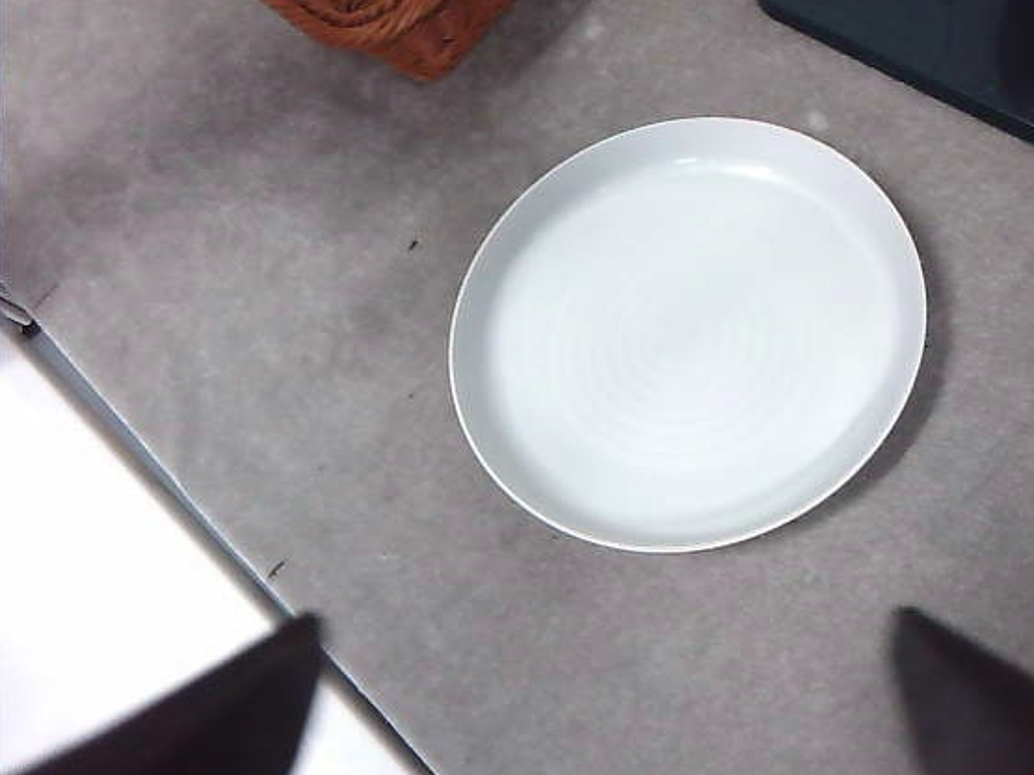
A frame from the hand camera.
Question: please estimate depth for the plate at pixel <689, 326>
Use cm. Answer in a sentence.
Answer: From the lens, the plate at pixel <689, 326> is about 33.8 cm away.

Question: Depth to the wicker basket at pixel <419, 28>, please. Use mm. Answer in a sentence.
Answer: In camera coordinates, the wicker basket at pixel <419, 28> has a depth of 384 mm.

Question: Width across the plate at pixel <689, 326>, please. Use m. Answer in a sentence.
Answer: From the image, the width of the plate at pixel <689, 326> is estimated at 0.185 m.

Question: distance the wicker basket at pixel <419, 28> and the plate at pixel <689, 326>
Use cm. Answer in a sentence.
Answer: A string stretched from the wicker basket at pixel <419, 28> to the plate at pixel <689, 326> would measure 19.0 cm.

